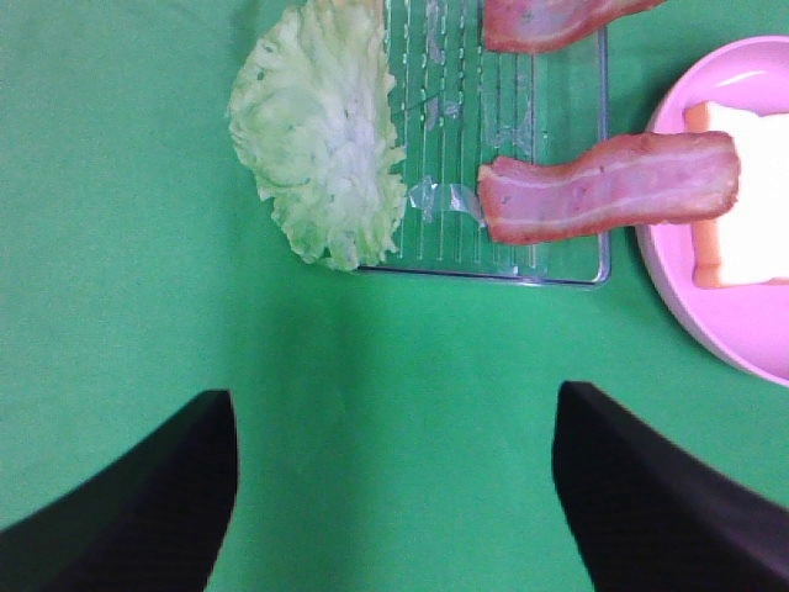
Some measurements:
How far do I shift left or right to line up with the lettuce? Left: 30 mm.
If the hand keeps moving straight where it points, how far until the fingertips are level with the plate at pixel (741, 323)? 226 mm.
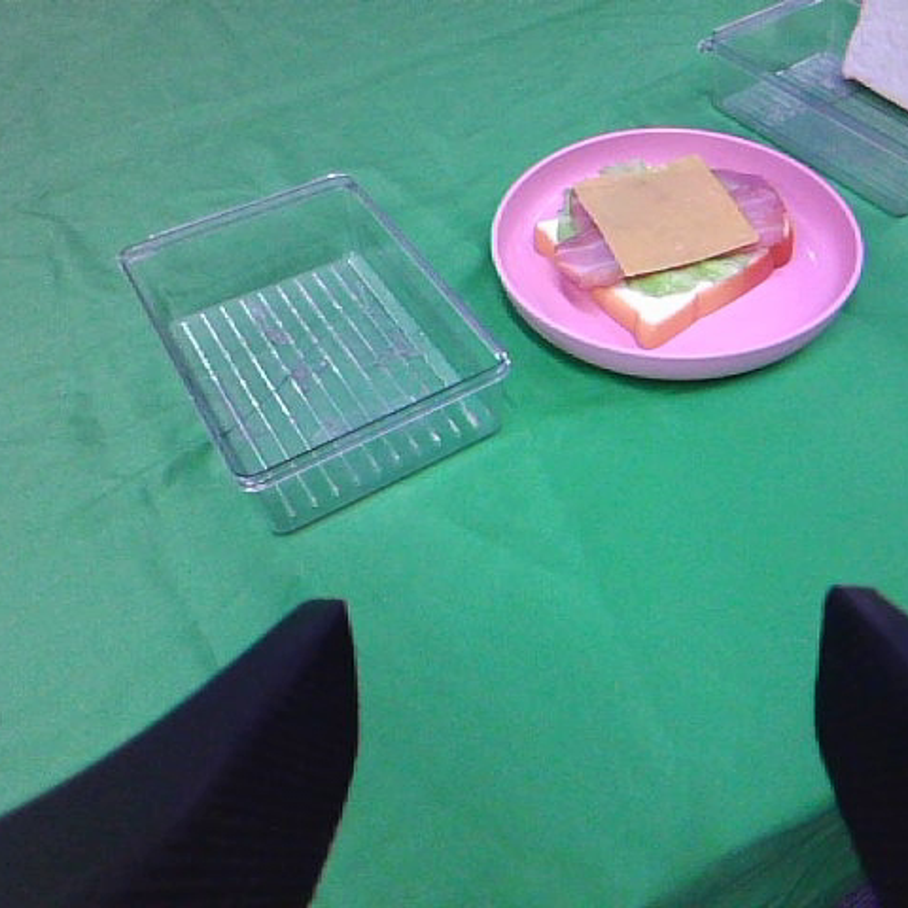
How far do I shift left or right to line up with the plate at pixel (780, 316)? Right: 118 mm.
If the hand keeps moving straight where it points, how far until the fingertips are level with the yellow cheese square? 442 mm.
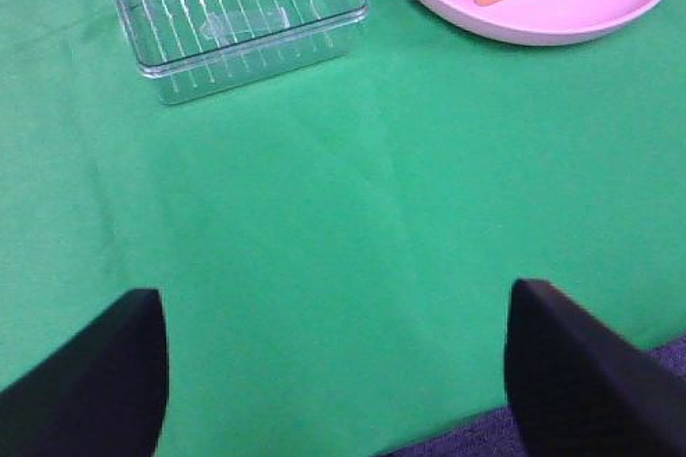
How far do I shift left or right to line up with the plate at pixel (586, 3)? Right: 174 mm.
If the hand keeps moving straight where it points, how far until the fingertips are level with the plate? 357 mm.
